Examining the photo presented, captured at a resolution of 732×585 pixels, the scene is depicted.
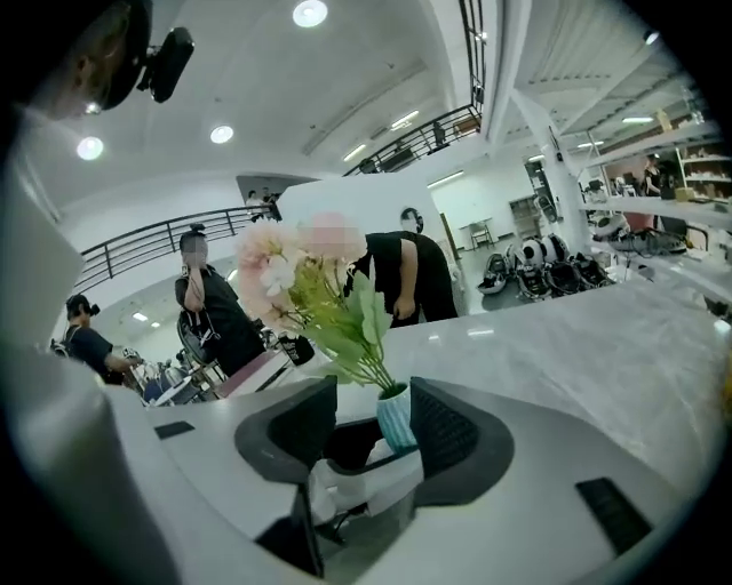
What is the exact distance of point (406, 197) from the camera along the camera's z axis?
3.003m

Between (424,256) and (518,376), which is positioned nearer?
(518,376)

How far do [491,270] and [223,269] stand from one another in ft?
19.252

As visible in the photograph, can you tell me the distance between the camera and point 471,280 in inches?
102.62

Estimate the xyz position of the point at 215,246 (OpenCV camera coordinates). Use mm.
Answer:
(-3576, -1111, 3103)

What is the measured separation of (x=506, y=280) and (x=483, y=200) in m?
3.850

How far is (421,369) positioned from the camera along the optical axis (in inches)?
12.23

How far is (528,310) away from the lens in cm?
30.8

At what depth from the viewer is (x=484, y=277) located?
2078 mm

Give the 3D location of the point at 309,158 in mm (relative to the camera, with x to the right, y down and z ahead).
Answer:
(-2584, -5727, 5910)

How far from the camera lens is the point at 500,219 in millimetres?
4167

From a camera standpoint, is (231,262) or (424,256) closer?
(424,256)

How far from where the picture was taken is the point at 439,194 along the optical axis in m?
4.686

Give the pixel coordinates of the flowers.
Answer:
[303,281]

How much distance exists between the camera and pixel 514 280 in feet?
6.010

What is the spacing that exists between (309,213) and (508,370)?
4.657m

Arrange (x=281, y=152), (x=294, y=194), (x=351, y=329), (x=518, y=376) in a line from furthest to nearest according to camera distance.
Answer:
(x=281, y=152)
(x=294, y=194)
(x=518, y=376)
(x=351, y=329)

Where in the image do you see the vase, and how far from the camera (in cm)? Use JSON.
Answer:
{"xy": [396, 413], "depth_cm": 12.2}

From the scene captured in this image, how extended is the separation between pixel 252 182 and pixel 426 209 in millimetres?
5327
